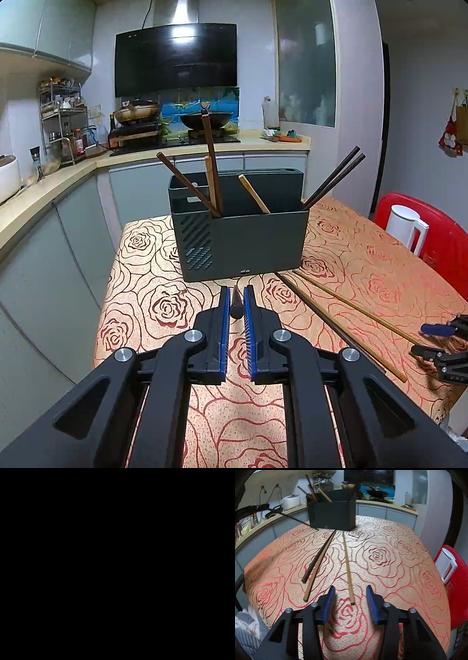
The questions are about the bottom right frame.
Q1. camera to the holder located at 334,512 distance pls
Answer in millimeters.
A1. 278 millimeters

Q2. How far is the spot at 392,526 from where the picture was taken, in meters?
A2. 0.391 meters

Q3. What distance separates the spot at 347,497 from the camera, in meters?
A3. 0.258 meters

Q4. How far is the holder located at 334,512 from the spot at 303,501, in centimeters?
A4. 119.0 centimeters

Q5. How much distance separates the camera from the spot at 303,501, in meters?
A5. 0.927 meters

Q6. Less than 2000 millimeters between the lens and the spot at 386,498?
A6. Yes

